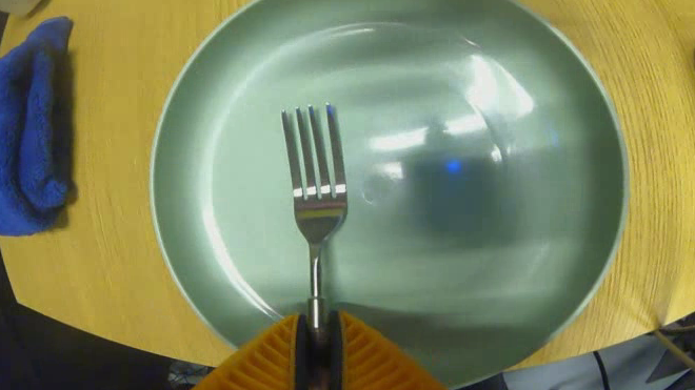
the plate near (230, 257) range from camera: 15 cm
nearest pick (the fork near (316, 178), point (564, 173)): point (564, 173)
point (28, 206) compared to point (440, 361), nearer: point (440, 361)
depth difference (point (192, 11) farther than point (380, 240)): 2 cm
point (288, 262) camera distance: 15 cm
